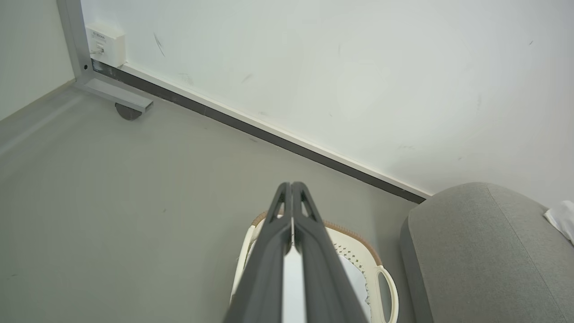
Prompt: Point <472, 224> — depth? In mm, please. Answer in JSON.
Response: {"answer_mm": 479}

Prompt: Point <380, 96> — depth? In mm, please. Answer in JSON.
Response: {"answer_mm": 641}

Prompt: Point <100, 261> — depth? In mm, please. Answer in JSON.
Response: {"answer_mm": 399}

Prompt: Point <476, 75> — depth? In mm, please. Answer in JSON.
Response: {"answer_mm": 560}

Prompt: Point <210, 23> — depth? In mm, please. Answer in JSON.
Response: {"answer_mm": 567}

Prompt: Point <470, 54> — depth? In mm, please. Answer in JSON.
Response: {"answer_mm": 529}

